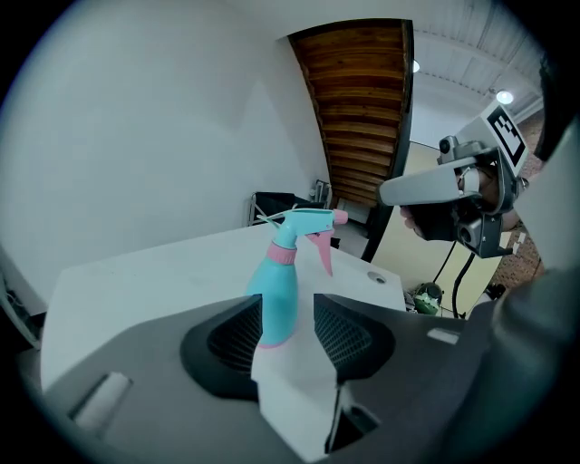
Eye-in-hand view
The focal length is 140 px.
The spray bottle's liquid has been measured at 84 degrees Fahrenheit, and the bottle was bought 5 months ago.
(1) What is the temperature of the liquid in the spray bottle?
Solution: The liquid is at 84 degrees Fahrenheit.
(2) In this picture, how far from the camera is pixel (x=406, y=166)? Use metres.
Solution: 1.19 meters
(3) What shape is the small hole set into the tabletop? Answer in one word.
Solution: Round
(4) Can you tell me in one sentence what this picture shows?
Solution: A gripper with black ridged fingers points at a turquoise and pink spray bottle on a white table, with another gripper-like device held up at the right.
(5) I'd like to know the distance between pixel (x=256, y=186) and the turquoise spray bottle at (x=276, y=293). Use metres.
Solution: 1.39 meters
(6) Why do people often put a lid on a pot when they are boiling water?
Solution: A lid keeps heat and steam in, so the water boils faster.
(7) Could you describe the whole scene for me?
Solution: A wide-angle view shows a white table in a room with plain pale walls, with a spray bottle standing between two black gripper fingers. On the right, a hand holds a mechanical device carrying a black and white square marker. Behind the table is the wooden underside of what looks like a staircase, and there are lights on the ceiling.
